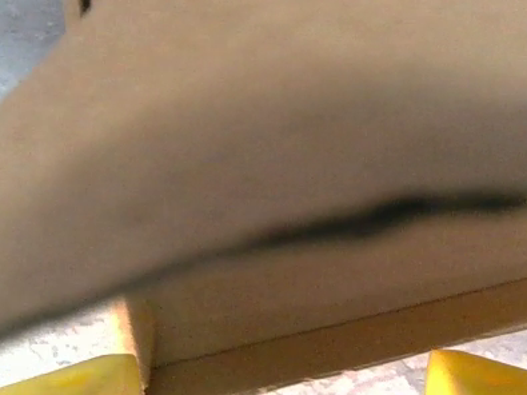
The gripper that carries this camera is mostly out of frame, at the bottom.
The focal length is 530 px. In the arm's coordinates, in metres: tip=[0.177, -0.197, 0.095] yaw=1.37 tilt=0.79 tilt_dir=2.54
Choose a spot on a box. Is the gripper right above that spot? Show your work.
Box: pixel (250, 324)
Where the gripper would land: (193, 361)
Error right in the picture: about 0.020 m
Error up in the picture: about 0.010 m
Picture right, in the arm's axes = (cos(yaw), sin(yaw)) = (cos(1.37), sin(1.37)) = (0.199, 0.980)
Picture up, in the arm's axes = (-sin(yaw), cos(yaw)) = (-0.980, 0.199)
Move = error right * picture right + error up * picture up = 0.020 * (0.199, 0.980) + 0.010 * (-0.980, 0.199) = (-0.006, 0.022) m
New position = tip + move = (0.177, -0.197) + (-0.006, 0.022) = (0.171, -0.175) m
Length of the move = sqrt((-0.006)^2 + 0.022^2) = 0.023 m
Lined up (within 0.02 m)? 0.023 >= 0.02, so no
